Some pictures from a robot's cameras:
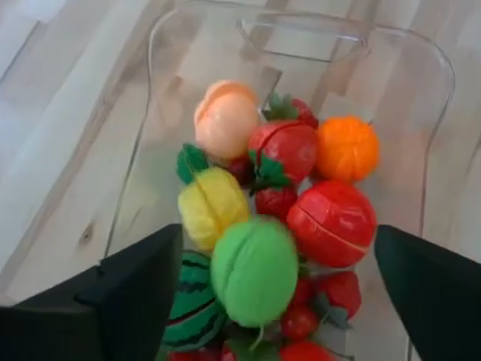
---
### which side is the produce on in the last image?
right

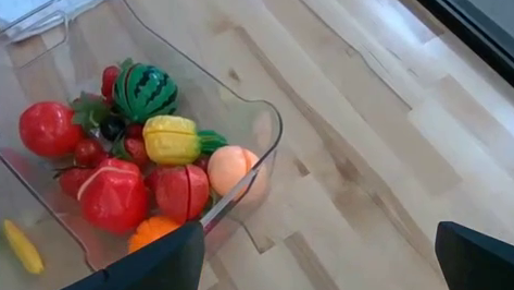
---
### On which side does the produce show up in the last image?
left

